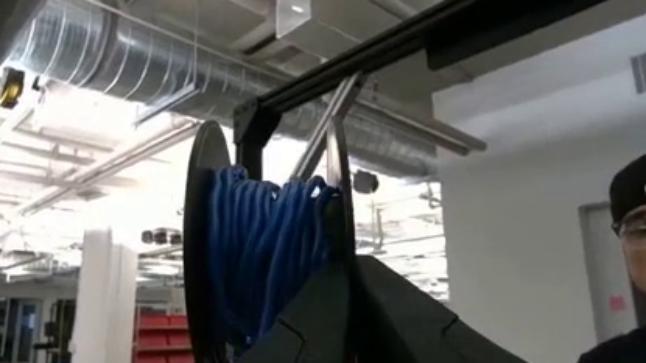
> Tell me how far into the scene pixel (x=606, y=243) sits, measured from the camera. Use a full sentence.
As far as I can tell, pixel (x=606, y=243) is 324 cm from the camera.
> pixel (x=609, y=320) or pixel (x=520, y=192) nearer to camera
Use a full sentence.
Checking pixel (x=609, y=320) against pixel (x=520, y=192), the one with less depth is pixel (x=609, y=320).
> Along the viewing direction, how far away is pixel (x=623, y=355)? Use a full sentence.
Seen from the camera, pixel (x=623, y=355) lies at a depth of 78 cm.
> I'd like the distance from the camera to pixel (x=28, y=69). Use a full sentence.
Measured from the camera, pixel (x=28, y=69) is 253 cm away.
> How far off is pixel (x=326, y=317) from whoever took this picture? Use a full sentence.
Along the camera's viewing axis, pixel (x=326, y=317) is 7 cm out.
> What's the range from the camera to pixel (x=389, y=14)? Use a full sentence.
Relative to the camera, pixel (x=389, y=14) sits at a depth of 208 cm.
